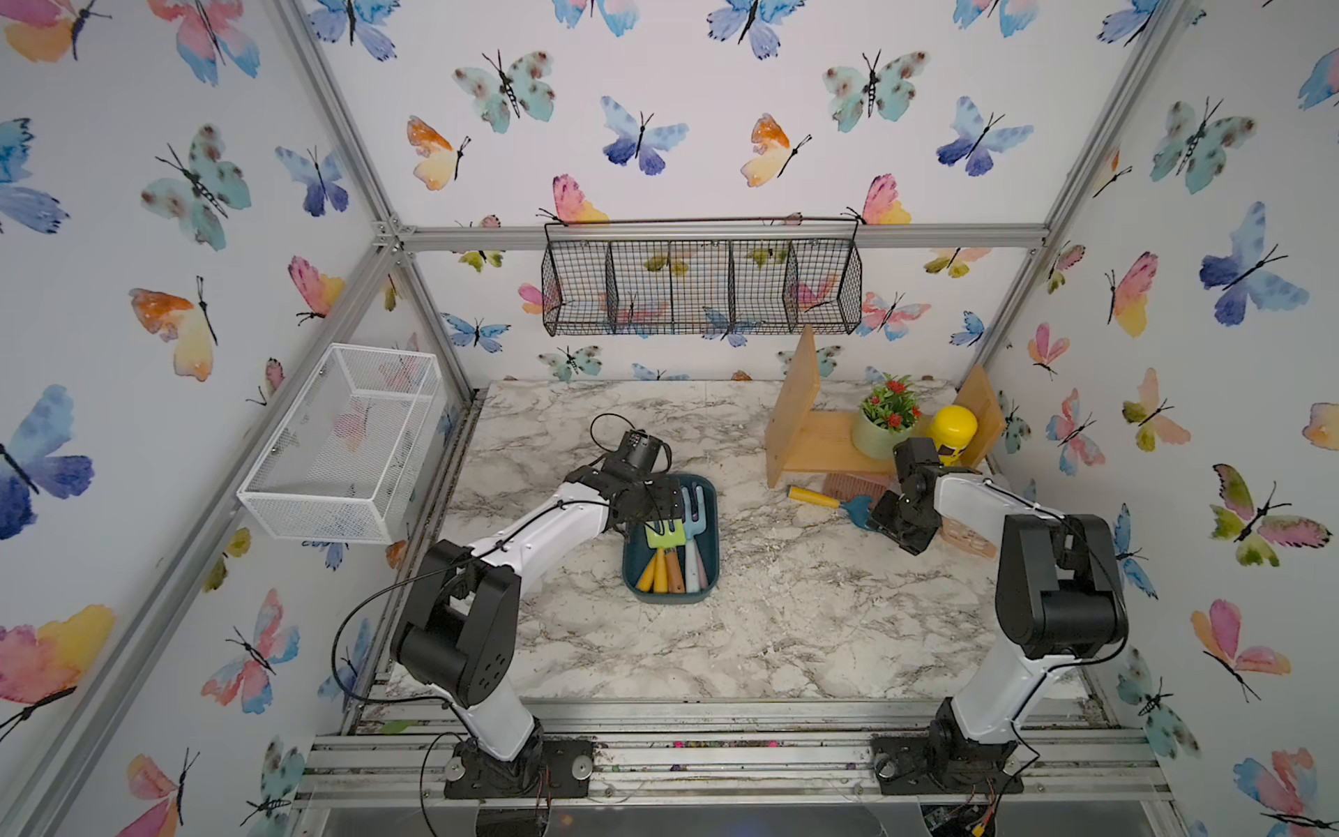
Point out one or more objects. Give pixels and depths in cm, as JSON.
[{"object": "teal claw rake yellow handle", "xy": [660, 560], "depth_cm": 92.1}, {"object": "teal plastic storage box", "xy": [637, 552], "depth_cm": 95.8}]
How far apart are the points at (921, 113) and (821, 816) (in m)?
1.05
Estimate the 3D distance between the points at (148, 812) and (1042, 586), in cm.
92.4
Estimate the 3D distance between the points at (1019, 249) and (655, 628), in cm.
96.6
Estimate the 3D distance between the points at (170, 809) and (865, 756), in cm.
83.5
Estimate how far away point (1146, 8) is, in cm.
72.1
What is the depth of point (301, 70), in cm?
74.0
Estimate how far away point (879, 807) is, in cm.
72.4
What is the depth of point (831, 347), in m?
1.20
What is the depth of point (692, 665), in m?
0.85
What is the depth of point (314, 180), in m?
0.79
